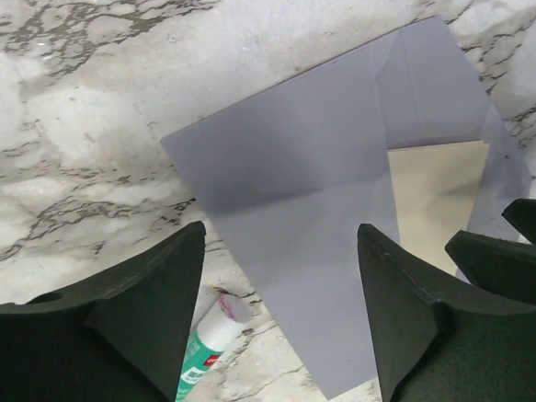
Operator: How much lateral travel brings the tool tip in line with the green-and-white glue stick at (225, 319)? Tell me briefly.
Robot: 2.9 centimetres to the left or so.
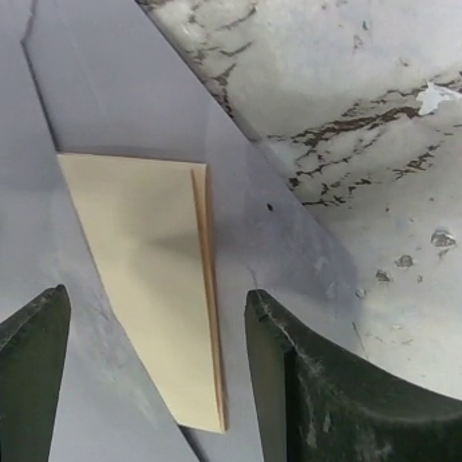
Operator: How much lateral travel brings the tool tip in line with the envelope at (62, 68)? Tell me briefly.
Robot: 3.0 centimetres to the left or so.
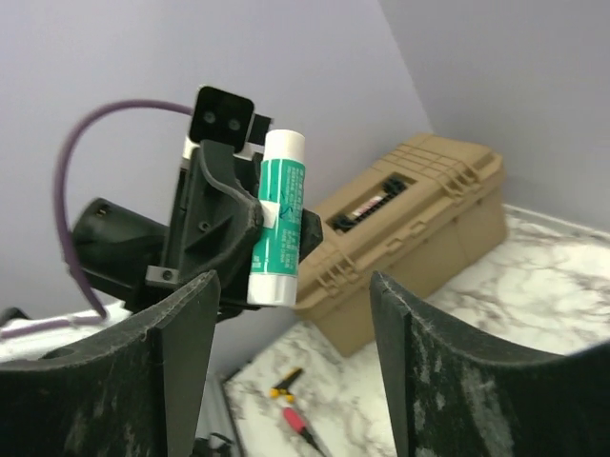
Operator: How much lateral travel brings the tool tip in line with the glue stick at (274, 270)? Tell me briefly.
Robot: 0.7 centimetres to the left or so.
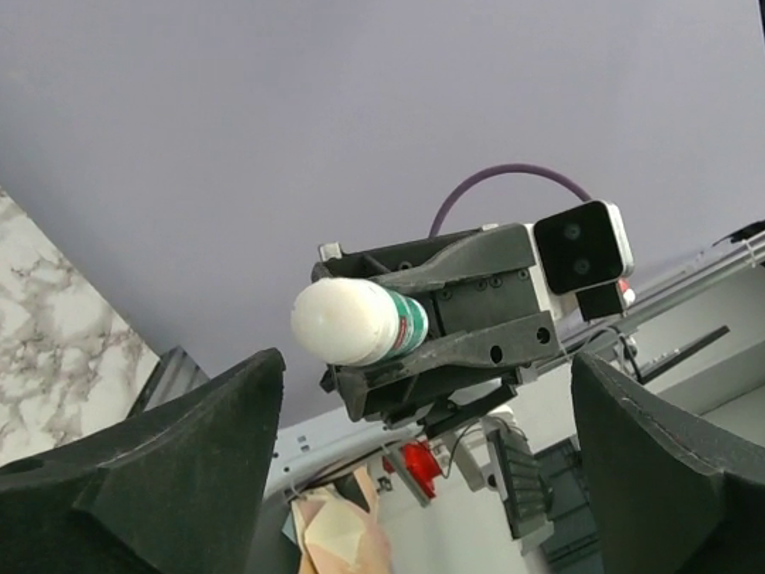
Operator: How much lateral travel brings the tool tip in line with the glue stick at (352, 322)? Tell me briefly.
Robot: 1.3 centimetres to the left or so.
